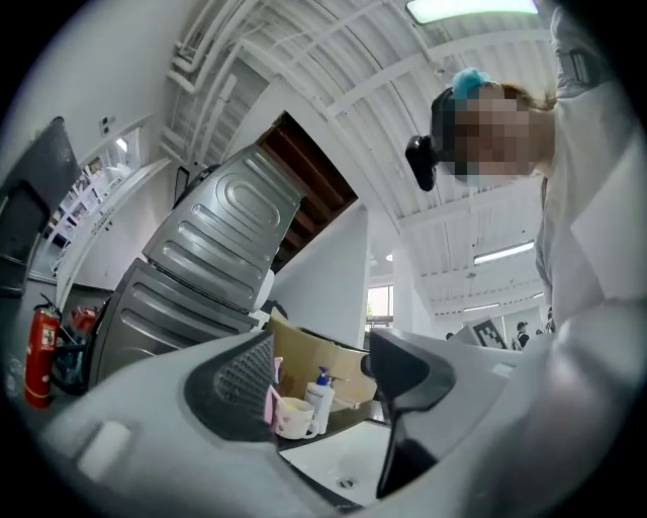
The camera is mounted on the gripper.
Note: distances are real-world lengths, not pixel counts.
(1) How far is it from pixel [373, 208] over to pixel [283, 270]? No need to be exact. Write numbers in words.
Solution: one hundred fifty-eight centimetres
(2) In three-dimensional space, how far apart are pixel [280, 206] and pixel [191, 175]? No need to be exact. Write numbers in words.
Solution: two hundred twenty-three centimetres
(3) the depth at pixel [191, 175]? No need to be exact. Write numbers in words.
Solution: one hundred seventy-five centimetres
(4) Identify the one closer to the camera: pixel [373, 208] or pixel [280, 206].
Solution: pixel [280, 206]
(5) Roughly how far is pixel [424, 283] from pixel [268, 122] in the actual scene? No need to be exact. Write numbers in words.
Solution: four hundred forty-three centimetres
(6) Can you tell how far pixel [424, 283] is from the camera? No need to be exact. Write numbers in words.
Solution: three hundred fifty-two centimetres
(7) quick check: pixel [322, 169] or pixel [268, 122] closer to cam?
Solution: pixel [268, 122]
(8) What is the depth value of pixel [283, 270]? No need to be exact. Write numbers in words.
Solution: two hundred thirty-three centimetres
